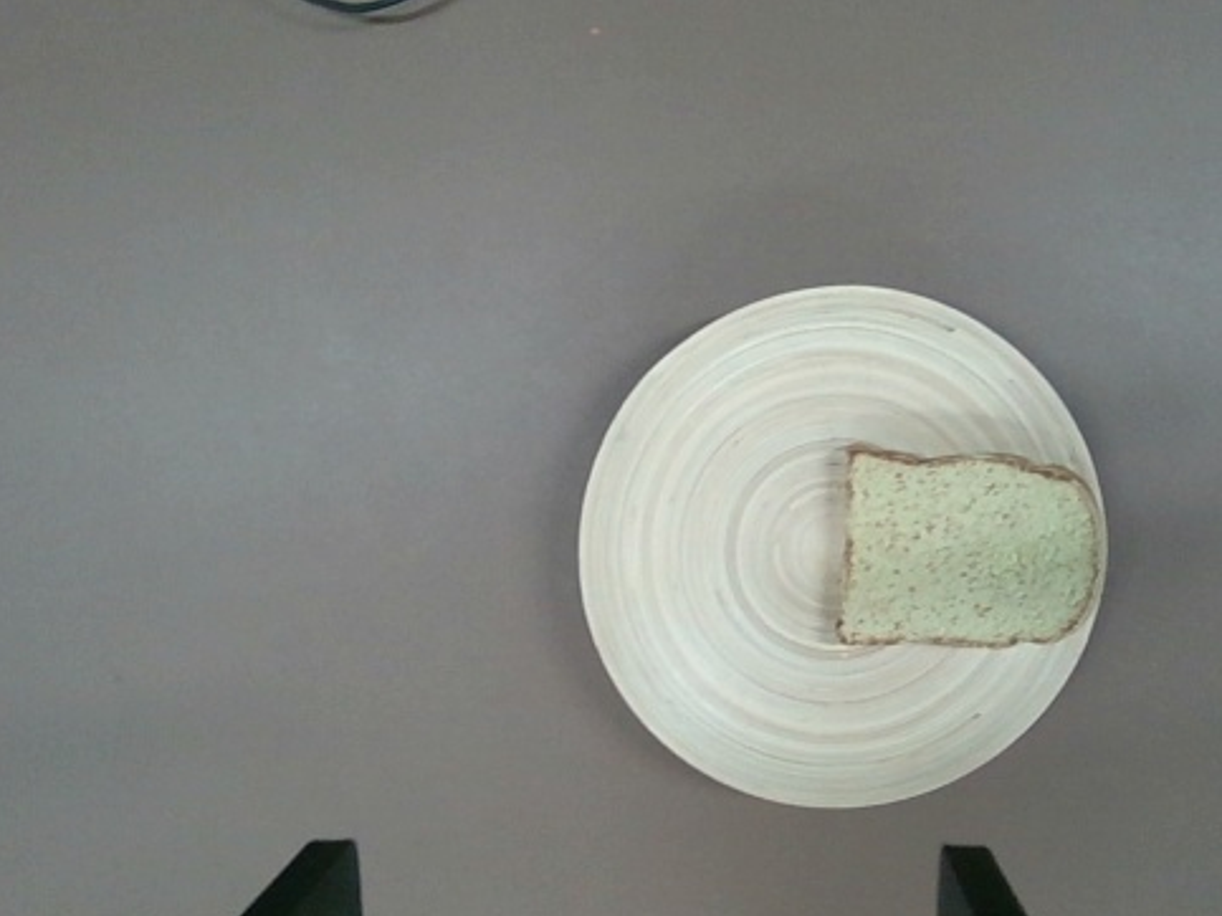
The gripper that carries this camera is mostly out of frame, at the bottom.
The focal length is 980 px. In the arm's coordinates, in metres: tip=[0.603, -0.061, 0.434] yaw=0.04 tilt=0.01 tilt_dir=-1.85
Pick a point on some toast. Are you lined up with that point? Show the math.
Toast: at (967, 550)
Spot straight below the gripper: (697, 568)
Gap right in the image ≈ 0.156 m
Gap up in the image ≈ 0.011 m
Image right, in the arm's axes = (cos(yaw), sin(yaw)) = (cos(0.04), sin(0.04)) = (0.999, 0.040)
Image up, in the arm's axes = (-sin(yaw), cos(yaw)) = (-0.040, 0.999)
Move = gap right × image right + gap up × image up = 0.156 × (0.999, 0.040) + 0.011 × (-0.040, 0.999) = (0.155, 0.017) m
New position = tip + move = (0.603, -0.061) + (0.155, 0.017) = (0.758, -0.044) m
Distance to move = √(0.155² + 0.017²) = 0.156 m
Lined up (within 0.02 m)? 0.156 ≥ 0.02, so no
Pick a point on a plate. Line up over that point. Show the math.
Plate: at (729, 550)
Spot straight below the gripper: (697, 568)
Gap right in the image ≈ 0.019 m
Gap up in the image ≈ 0.009 m
Image right, in the arm's axes = (cos(yaw), sin(yaw)) = (cos(0.04), sin(0.04)) = (0.999, 0.040)
Image up, in the arm's axes = (-sin(yaw), cos(yaw)) = (-0.040, 0.999)
Move = gap right × image right + gap up × image up = 0.019 × (0.999, 0.040) + 0.009 × (-0.040, 0.999) = (0.019, 0.010) m
New position = tip + move = (0.603, -0.061) + (0.019, 0.010) = (0.622, -0.051) m
Distance to move = √(0.019² + 0.010²) = 0.021 m
Already lined up (within 0.02 m)? 0.021 ≥ 0.02, so no
